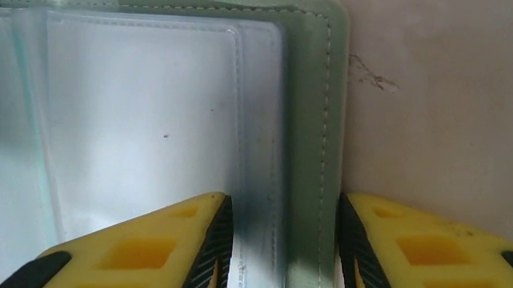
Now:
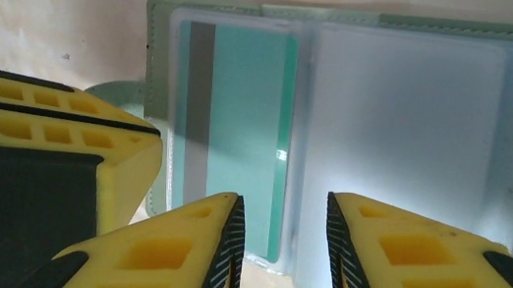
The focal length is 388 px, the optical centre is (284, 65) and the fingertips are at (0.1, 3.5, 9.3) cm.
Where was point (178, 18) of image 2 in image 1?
out of view
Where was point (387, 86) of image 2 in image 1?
[121, 81]
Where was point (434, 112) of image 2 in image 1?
[175, 108]
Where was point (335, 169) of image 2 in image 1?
[92, 171]
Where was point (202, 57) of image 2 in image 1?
out of view
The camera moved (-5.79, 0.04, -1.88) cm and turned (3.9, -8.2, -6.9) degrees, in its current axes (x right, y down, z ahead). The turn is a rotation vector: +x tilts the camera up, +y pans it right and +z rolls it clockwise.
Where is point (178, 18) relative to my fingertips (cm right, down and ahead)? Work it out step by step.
In image 1: out of view, so can't triangulate
Depth by eye: about 16.1 cm
Right of the camera = (x - centre x) * depth / focal length = (178 - 284) * 16.1 / 388 = -4.4 cm
Down from the camera = (y - centre y) * depth / focal length = (18 - 65) * 16.1 / 388 = -2.0 cm
From the fingertips = (right, down, depth) - fingertips = (-4.4, -2.0, 16.1) - (0.1, 3.5, 9.3) = (-4.5, -5.5, 6.8) cm
Between the fingers? no
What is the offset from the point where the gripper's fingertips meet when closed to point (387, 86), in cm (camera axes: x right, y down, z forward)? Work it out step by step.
In image 1: (121, 81)
Lens distortion: small
With the camera's turn undone = (121, 81) rotated by (-3.9, 8.2, 6.9) degrees = (180, 91)
Parallax in x = 180 - 387 = -207 px
Pixels from centre = 180 - 284 = -104 px
Depth = (focal length * move right - pixels from centre * move ahead) / parallax = (388 * (-5.79) - (-104) * (-1.88)) / (-207) = (-2246.52 - 195.52) / (-207) = -2442.04 / (-207) = 11.8 cm
Right of the camera = (x - centre x) * depth / focal length = (387 - 284) * 11.8 / 388 = 3.1 cm
Down from the camera = (y - centre y) * depth / focal length = (86 - 65) * 11.8 / 388 = 0.6 cm
From the fingertips = (right, down, depth) - fingertips = (3.1, 0.6, 11.8) - (0.1, 3.5, 9.3) = (3.0, -2.9, 2.5) cm
Between the fingers? no
